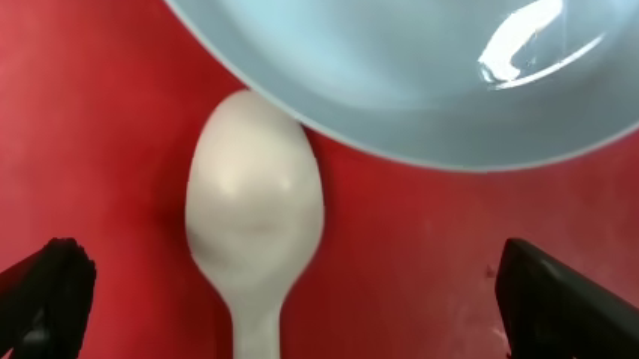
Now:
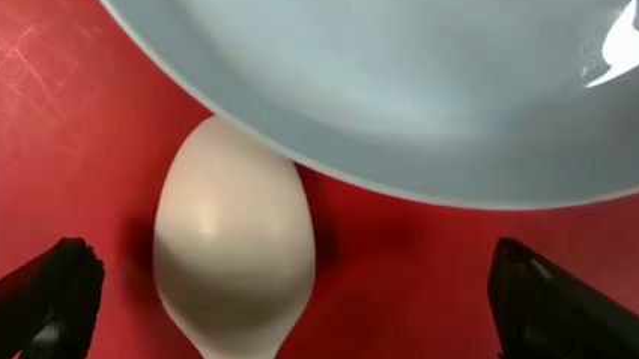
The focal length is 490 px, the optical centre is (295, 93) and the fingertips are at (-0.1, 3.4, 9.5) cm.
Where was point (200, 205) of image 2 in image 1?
[225, 169]
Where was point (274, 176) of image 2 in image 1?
[289, 143]
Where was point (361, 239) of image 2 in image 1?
[359, 196]
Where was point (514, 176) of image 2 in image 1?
[461, 143]
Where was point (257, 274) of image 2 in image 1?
[273, 225]
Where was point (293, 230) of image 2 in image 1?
[304, 190]
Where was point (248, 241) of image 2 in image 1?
[266, 198]
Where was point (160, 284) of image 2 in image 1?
[190, 239]
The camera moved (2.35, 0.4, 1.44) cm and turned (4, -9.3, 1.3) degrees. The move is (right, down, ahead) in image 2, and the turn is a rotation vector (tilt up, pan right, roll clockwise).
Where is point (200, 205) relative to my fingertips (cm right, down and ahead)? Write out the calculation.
Match in image 1: (225, 169)
Lens distortion: small
With the camera's turn undone = (225, 169) rotated by (-4, 9.3, -1.3) degrees = (307, 204)
Parallax in x = 307 − 200 = 107 px
Pixels from centre = 307 − 295 = 12 px
Depth = (focal length × move right − pixels from centre × move ahead) / parallax = (490 × 2.35 − 12 × 1.44) / 107 = (1151.5 − 17.28) / 107 = 1134.22 / 107 = 10.6 cm
Right of the camera = (x − centre x) × depth / focal length = (200 − 295) × 10.6 / 490 = -2.1 cm
Down from the camera = (y − centre y) × depth / focal length = (205 − 93) × 10.6 / 490 = 2.4 cm
Offset = (right, down, depth) − fingertips = (-2.1, 2.4, 10.6) − (-0.1, 3.4, 9.5) = (-2.0, -1.0, 1.1) cm
Would the fingertips close on that exact spot? maybe
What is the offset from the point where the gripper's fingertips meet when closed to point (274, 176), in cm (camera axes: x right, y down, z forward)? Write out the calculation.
Match in image 1: (289, 143)
Lens distortion: small
With the camera's turn undone = (289, 143) rotated by (-4, 9.3, -1.3) degrees = (371, 178)
Parallax in x = 371 − 274 = 97 px
Pixels from centre = 371 − 295 = 76 px
Depth = (focal length × move right − pixels from centre × move ahead) / parallax = (490 × 2.35 − 76 × 1.44) / 97 = (1151.5 − 109.44) / 97 = 1042.06 / 97 = 10.7 cm
Right of the camera = (x − centre x) × depth / focal length = (274 − 295) × 10.7 / 490 = -0.5 cm
Down from the camera = (y − centre y) × depth / focal length = (176 − 93) × 10.7 / 490 = 1.8 cm
Offset = (right, down, depth) − fingertips = (-0.5, 1.8, 10.7) − (-0.1, 3.4, 9.5) = (-0.4, -1.6, 1.2) cm
Would the fingertips close on that exact spot? no
